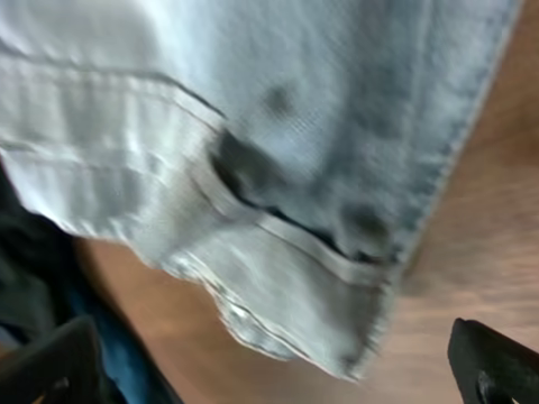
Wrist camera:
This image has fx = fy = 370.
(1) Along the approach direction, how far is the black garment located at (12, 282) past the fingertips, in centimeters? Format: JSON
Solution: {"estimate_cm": 20.6}
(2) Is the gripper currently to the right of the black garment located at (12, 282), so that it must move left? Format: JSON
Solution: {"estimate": true}
